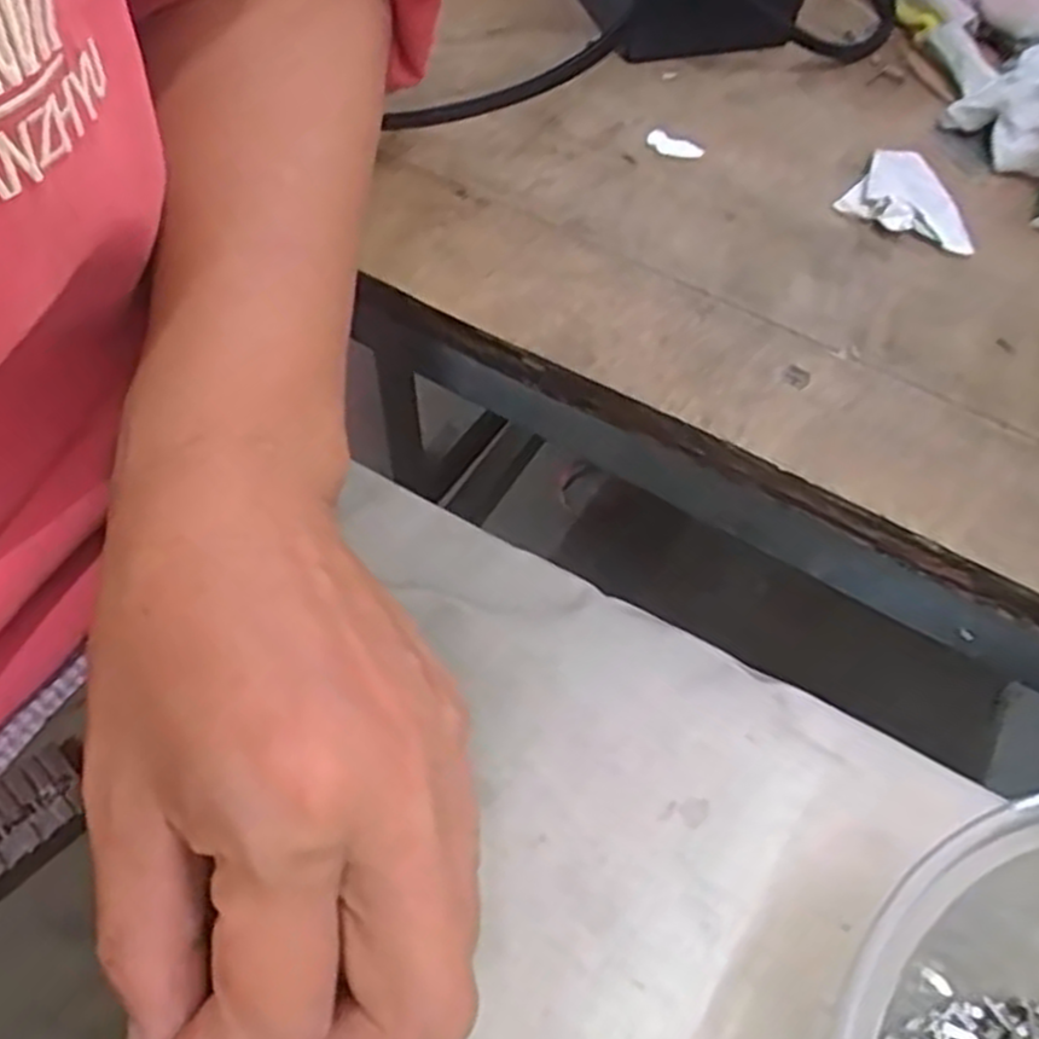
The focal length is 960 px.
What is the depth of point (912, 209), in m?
0.325
